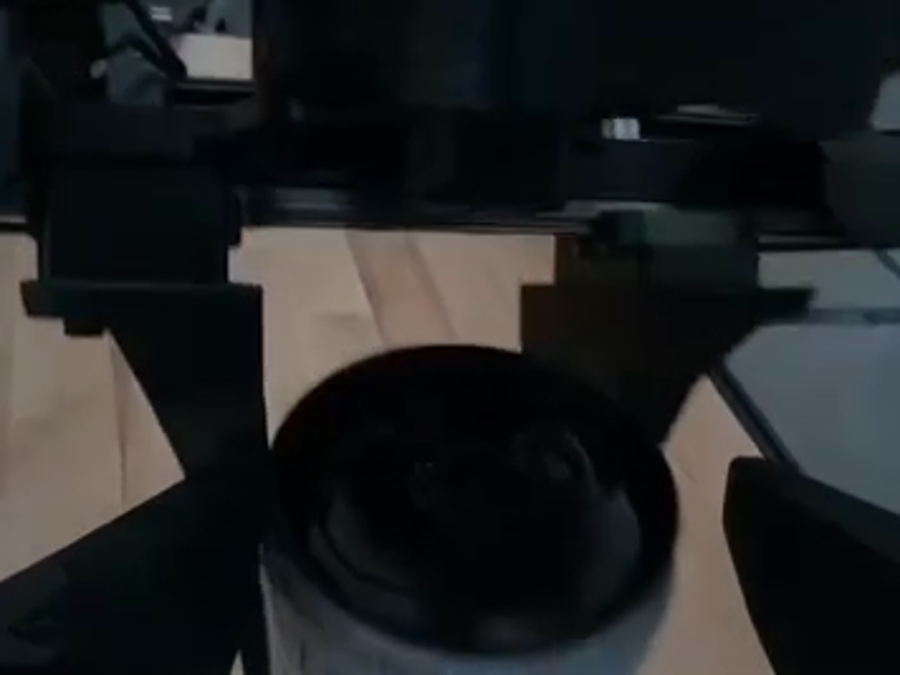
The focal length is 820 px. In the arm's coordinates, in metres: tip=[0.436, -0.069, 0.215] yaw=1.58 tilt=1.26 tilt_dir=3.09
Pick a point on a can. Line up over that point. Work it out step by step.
Can: pixel (410, 516)
Where the gripper would land: (515, 502)
Gap right in the picture: about -0.015 m
Gap up in the picture: about -0.009 m
Picture right, in the arm's axes = (cos(yaw), sin(yaw)) = (cos(1.58), sin(1.58)) = (-0.009, 1.000)
Picture up, in the arm's axes = (-sin(yaw), cos(yaw)) = (-1.000, -0.009)
Move = gap right * picture right + gap up * picture up = -0.015 * (-0.009, 1.000) + (-0.009) * (-1.000, -0.009) = (0.009, -0.015) m
New position = tip + move = (0.436, -0.069) + (0.009, -0.015) = (0.445, -0.084) m
Distance to move = sqrt(0.009^2 + (-0.015)^2) = 0.017 m
Lined up before the move (within 0.02 m)? 0.017 < 0.02, so yes
